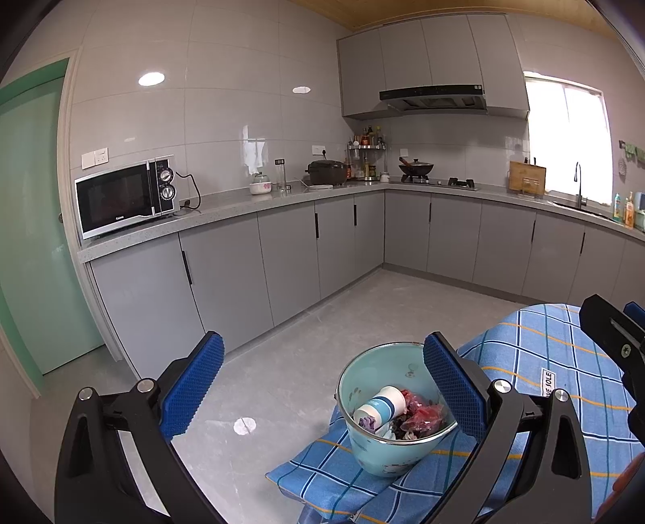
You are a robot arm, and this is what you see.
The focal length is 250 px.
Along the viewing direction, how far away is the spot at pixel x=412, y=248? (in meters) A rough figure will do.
Approximately 2.00 meters.

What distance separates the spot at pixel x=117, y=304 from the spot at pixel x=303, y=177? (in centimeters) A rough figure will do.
Straight line: 173 centimeters.

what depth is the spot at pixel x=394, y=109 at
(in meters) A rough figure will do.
The camera is 1.95 meters from the spot at pixel x=394, y=109.

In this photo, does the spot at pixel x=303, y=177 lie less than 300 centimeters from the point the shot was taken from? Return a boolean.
true

